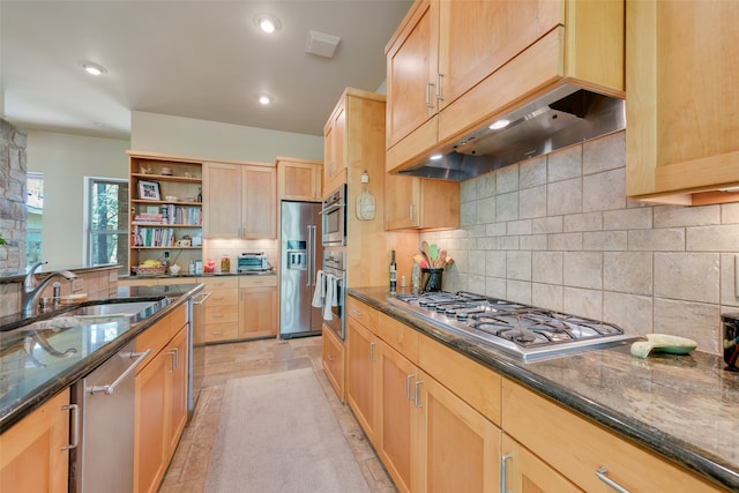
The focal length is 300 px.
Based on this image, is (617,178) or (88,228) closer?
(617,178)

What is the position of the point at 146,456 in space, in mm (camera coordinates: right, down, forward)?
(-946, 890, 1275)

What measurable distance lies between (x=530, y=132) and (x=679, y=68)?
602mm

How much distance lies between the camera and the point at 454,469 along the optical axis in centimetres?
102

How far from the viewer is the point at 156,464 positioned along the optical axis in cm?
140

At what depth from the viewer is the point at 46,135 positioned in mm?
4734

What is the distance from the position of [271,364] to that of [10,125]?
4099mm

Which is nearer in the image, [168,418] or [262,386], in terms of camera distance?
[168,418]

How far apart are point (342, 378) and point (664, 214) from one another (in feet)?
6.80

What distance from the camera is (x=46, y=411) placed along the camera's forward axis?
27.6 inches

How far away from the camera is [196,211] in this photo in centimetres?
411

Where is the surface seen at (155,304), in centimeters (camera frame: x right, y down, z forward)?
(-111, 30, 157)

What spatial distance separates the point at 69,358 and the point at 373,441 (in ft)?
4.82

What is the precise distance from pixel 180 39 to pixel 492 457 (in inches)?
142

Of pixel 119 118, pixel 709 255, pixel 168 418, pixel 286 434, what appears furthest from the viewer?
pixel 119 118

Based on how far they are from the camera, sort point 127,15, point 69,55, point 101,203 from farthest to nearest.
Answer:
point 101,203
point 69,55
point 127,15

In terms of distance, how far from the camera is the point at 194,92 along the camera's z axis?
11.5ft

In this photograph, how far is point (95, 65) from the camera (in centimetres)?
301

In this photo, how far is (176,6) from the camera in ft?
7.41

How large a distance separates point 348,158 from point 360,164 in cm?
10

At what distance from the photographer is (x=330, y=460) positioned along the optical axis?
5.65 feet

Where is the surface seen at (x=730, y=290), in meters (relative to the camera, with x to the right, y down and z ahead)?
(1.04, 0.13, 0.87)

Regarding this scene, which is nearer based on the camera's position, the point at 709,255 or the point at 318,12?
the point at 709,255
